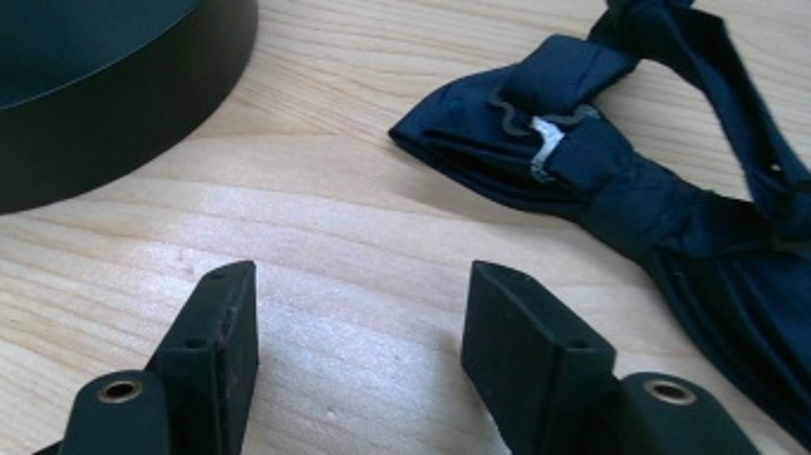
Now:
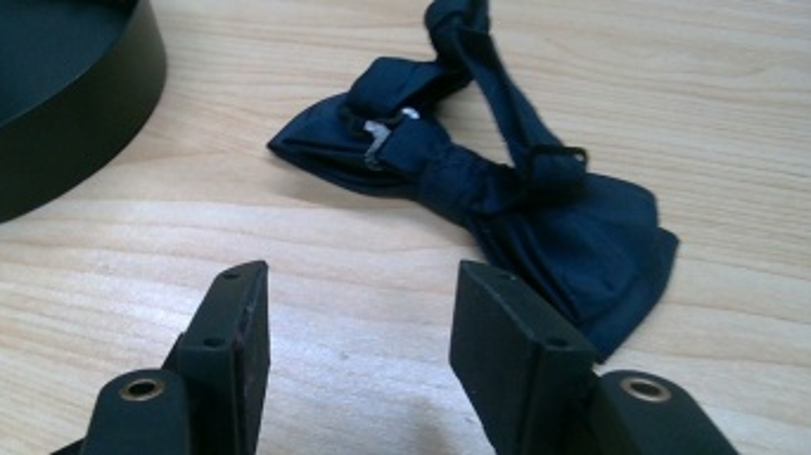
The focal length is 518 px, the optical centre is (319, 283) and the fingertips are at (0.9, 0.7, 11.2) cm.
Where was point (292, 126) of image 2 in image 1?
[422, 111]
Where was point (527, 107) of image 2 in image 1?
[774, 128]
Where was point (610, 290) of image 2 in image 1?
out of view
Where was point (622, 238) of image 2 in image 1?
out of view
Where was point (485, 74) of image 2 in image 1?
[713, 77]
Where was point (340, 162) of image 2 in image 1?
[489, 165]
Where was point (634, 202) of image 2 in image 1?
out of view
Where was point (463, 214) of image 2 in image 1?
[648, 249]
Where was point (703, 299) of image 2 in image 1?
out of view
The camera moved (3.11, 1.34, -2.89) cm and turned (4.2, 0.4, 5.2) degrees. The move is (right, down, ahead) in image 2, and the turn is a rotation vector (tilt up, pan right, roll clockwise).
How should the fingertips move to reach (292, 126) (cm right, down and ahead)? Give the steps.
Same point in image 1: (422, 111)
Lens distortion: small
Corrected for the turn = (422, 111) rotated by (-4.2, -0.4, -5.2) degrees = (402, 144)
Disparity in x = 402 − 292 = 110 px
Pixels from centre = 402 − 319 = 83 px
Depth = (focal length × move right − pixels from centre × move ahead) ÷ disparity = (518 × 3.11 − 83 × (-2.89)) ÷ 110 = (1610.98 − (-239.87)) ÷ 110 = 1850.85 ÷ 110 = 16.8 cm
Right of the camera = (x − centre x) × depth ÷ focal length = (292 − 319) × 16.8 ÷ 518 = -0.9 cm
Down from the camera = (y − centre y) × depth ÷ focal length = (126 − 283) × 16.8 ÷ 518 = -5.1 cm
From the fingertips = (right, down, depth) − fingertips = (-0.9, -5.1, 16.8) − (0.9, 0.7, 11.2) = (-1.8, -5.8, 5.6) cm
Would the fingertips close on that exact spot? no
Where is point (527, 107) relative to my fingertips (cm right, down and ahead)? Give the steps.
Same point in image 1: (774, 128)
Lens distortion: small
Corrected for the turn = (774, 128) rotated by (-4.2, -0.4, -5.2) degrees = (744, 130)
Disparity in x = 744 − 527 = 217 px
Pixels from centre = 744 − 319 = 425 px
Depth = (focal length × move right − pixels from centre × move ahead) ÷ disparity = (518 × 3.11 − 425 × (-2.89)) ÷ 217 = (1610.98 − (-1228.25)) ÷ 217 = 2839.23 ÷ 217 = 13.1 cm
Right of the camera = (x − centre x) × depth ÷ focal length = (527 − 319) × 13.1 ÷ 518 = 5.3 cm
Down from the camera = (y − centre y) × depth ÷ focal length = (107 − 283) × 13.1 ÷ 518 = -4.5 cm
From the fingertips = (right, down, depth) − fingertips = (5.3, -4.5, 13.1) − (0.9, 0.7, 11.2) = (4.4, -5.2, 1.9) cm
Would the fingertips close on that exact spot? no
